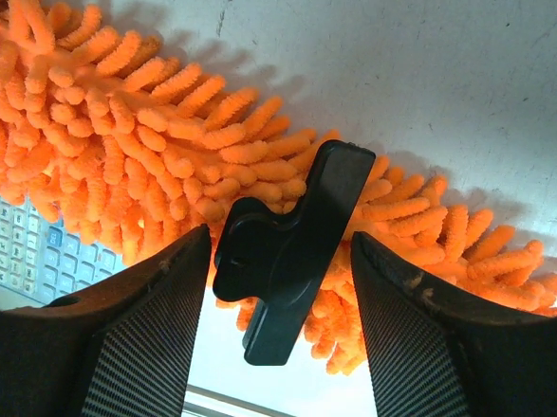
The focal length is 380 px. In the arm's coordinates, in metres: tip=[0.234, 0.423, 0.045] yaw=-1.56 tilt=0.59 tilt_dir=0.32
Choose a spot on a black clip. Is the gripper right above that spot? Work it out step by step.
Black clip: at (273, 258)
Spot straight below the gripper: (280, 237)
Error right in the image: about 0.000 m
Error up in the image: about -0.003 m
Image right, in the arm's axes = (cos(yaw), sin(yaw)) = (cos(-1.56), sin(-1.56)) = (0.011, -1.000)
Image up, in the arm's axes = (-sin(yaw), cos(yaw)) = (1.000, 0.011)
Move = error right * image right + error up * image up = 0.000 * (0.011, -1.000) + (-0.003) * (1.000, 0.011) = (-0.003, 0.000) m
Goal = tip + move = (0.234, 0.423) + (-0.003, 0.000) = (0.231, 0.423) m
Distance to move = sqrt((-0.003)^2 + 0.000^2) = 0.003 m
Lined up (within 0.02 m)? 0.003 < 0.02, so yes
